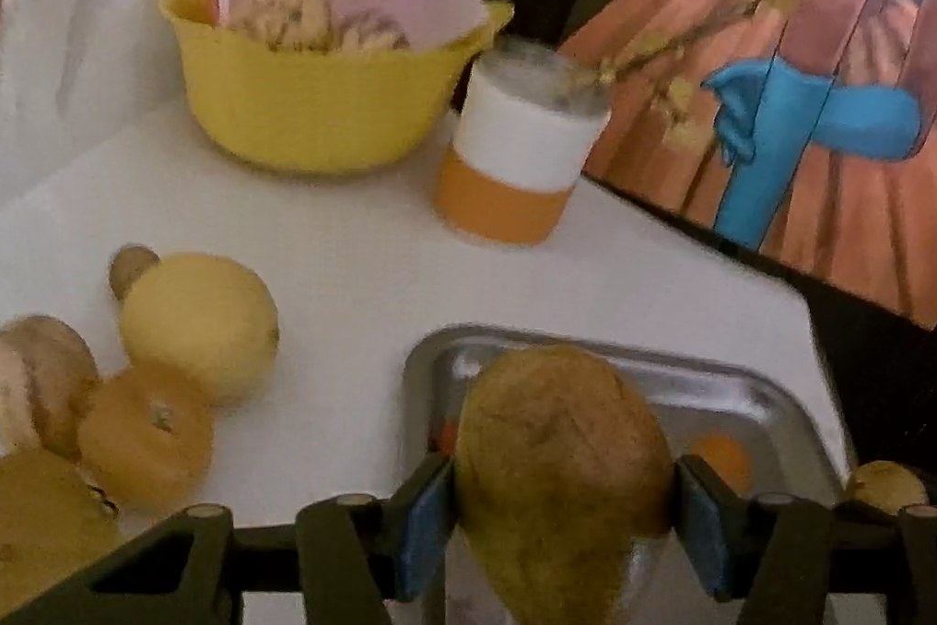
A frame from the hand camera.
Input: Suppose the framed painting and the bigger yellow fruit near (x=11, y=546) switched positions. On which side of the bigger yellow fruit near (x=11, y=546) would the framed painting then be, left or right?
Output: left
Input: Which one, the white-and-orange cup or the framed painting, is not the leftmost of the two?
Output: the framed painting
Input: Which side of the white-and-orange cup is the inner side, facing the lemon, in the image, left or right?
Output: left
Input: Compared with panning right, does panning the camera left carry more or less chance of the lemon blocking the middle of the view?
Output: more
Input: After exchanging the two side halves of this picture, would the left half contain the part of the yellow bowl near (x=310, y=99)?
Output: no
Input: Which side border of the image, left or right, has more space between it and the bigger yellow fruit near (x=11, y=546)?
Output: right
